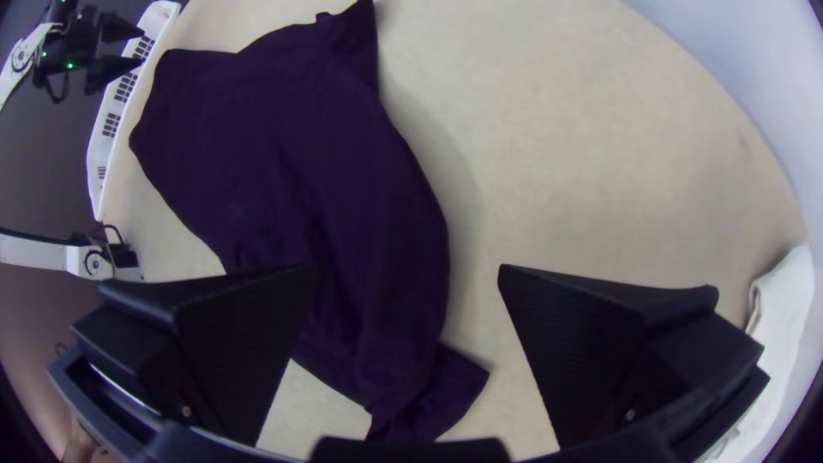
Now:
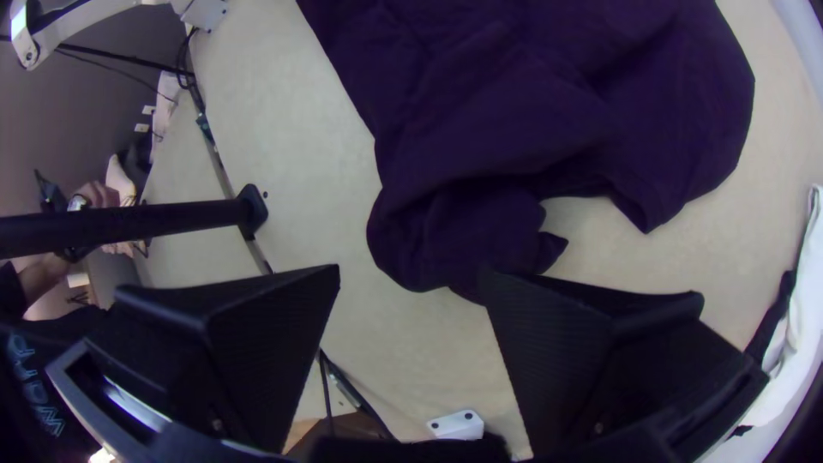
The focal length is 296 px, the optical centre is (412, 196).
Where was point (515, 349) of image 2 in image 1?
on the gripper
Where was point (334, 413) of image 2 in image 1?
out of view
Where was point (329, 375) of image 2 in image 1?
out of view
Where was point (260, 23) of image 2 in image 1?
hidden
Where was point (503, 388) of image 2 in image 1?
out of view
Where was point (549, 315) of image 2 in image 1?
on the gripper
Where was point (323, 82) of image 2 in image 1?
hidden
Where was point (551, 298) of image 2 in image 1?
on the gripper
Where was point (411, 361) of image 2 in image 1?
out of view
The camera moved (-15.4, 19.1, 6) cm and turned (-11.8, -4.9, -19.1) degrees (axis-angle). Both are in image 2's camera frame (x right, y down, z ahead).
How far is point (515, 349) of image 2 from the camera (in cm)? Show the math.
In image 1: it moves with the camera, so can't triangulate
Depth ≈ 8.2 cm
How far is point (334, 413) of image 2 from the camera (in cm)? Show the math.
In image 1: out of view, so can't triangulate
Depth ≈ 27.5 cm
